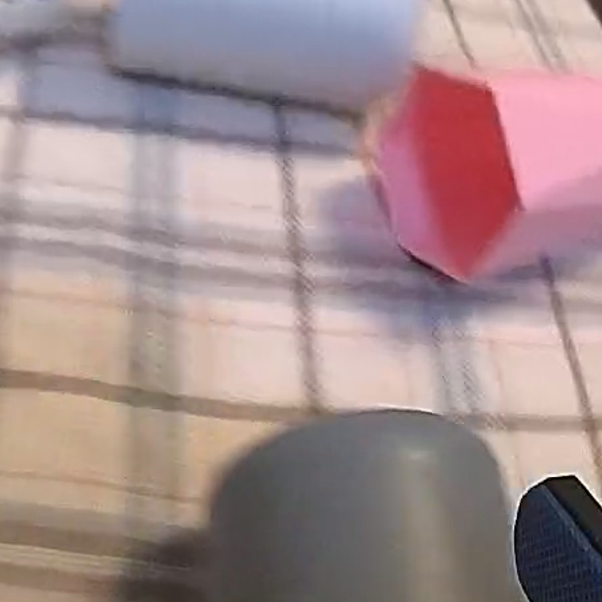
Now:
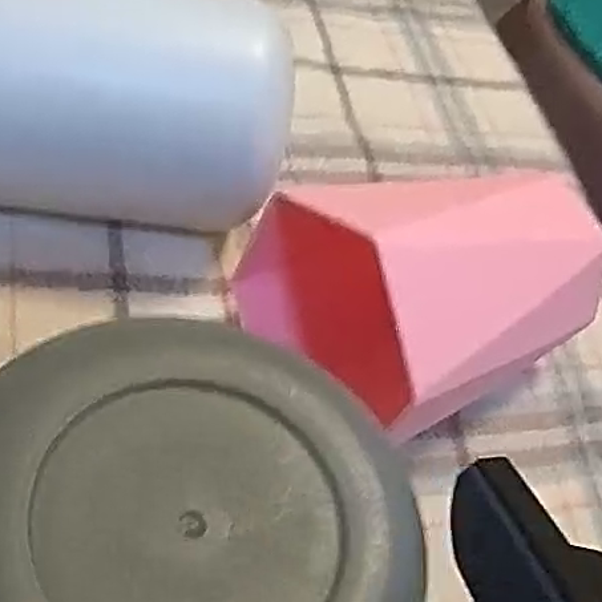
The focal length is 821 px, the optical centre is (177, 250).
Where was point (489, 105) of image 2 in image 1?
[577, 48]
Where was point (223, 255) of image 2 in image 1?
[364, 130]
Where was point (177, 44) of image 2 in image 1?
out of view
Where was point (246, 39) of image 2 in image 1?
out of view
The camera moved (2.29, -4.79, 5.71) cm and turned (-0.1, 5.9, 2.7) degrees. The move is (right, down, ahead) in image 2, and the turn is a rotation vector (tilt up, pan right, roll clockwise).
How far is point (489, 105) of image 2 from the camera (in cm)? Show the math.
In image 1: (577, 48)
Lens distortion: too large to triangulate
Estimated depth ≈ 31.8 cm
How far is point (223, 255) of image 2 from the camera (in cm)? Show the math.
In image 1: (364, 130)
Lens distortion: small
Corrected for the turn = (364, 130) rotated by (0.1, -5.9, -2.7) degrees = (271, 124)
Disparity in y = 124 − 255 = -131 px
Pixels from centre = 124 − 250 = -126 px
Depth = (focal length × move down − pixels from centre × move ahead) / disparity = (821 × (-4.79) − (-126) × 5.71) / (-131) = (-3932.59 − (-719.46)) / (-131) = -3213.13 / (-131) = 24.5 cm
